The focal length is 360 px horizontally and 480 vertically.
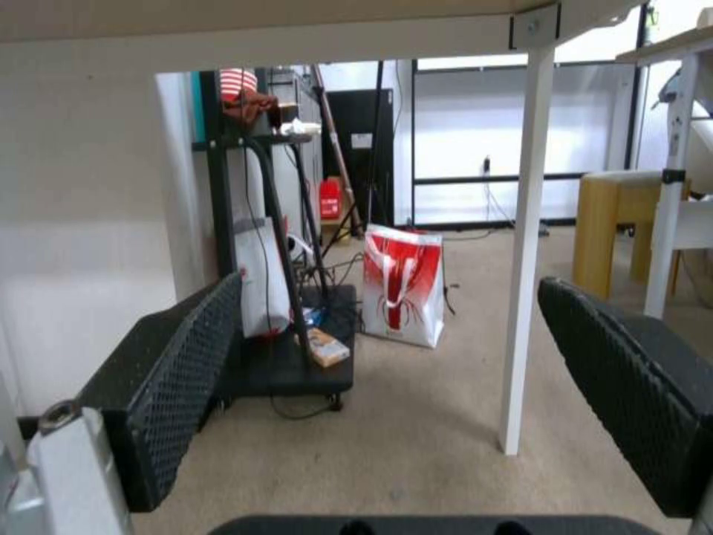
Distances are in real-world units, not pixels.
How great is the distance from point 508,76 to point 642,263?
149.5cm

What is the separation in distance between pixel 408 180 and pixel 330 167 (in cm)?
63.4

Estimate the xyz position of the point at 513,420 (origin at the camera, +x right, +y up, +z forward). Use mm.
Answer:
(370, -267, 865)

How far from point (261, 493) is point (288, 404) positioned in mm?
288

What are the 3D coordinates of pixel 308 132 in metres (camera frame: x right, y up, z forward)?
(-0.168, 0.350, 1.222)

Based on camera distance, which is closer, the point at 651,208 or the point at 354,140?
the point at 651,208

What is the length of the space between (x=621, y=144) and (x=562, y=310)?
339.8 cm

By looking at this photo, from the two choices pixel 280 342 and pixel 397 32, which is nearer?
pixel 397 32

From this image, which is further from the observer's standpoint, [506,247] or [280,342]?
[506,247]

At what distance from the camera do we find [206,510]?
79.6 centimetres

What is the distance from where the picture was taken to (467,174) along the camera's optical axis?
2.96m

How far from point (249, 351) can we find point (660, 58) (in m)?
1.52

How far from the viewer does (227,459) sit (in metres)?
0.92

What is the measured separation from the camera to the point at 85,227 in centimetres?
88.2

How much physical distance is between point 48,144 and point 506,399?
3.839 feet

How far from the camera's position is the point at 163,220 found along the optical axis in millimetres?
882

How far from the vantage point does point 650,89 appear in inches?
96.71

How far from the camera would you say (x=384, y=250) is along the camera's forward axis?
1371mm

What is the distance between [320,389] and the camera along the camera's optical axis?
40.89 inches

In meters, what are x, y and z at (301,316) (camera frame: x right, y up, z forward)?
(-0.168, -0.099, 1.072)

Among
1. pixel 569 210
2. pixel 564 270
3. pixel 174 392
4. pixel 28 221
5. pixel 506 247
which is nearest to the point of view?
pixel 174 392

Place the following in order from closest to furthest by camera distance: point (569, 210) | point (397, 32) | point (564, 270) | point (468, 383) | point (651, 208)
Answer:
1. point (397, 32)
2. point (468, 383)
3. point (651, 208)
4. point (564, 270)
5. point (569, 210)

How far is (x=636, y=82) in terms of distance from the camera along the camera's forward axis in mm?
2485
